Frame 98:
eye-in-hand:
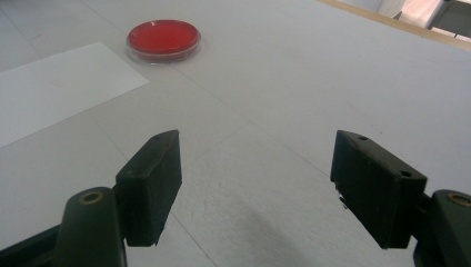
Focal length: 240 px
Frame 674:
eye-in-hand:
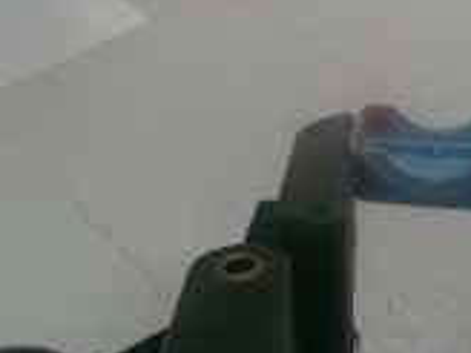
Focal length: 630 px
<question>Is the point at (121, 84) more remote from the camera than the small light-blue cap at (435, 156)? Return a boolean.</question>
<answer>true</answer>
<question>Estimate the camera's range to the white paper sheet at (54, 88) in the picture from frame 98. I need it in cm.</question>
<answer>21.6 cm</answer>
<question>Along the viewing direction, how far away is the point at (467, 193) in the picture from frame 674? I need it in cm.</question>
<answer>7.8 cm</answer>
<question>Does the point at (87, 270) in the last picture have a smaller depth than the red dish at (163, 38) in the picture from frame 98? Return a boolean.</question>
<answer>true</answer>
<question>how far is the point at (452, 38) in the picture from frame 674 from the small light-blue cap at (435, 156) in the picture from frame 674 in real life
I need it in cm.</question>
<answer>15.1 cm</answer>
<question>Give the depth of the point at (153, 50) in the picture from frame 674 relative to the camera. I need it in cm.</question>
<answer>21.1 cm</answer>
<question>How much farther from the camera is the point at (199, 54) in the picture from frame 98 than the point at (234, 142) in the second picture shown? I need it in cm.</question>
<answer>8.2 cm</answer>
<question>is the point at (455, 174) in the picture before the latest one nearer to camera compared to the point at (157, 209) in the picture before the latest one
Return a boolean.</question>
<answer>false</answer>
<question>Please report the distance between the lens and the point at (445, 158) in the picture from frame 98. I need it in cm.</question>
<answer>18.2 cm</answer>
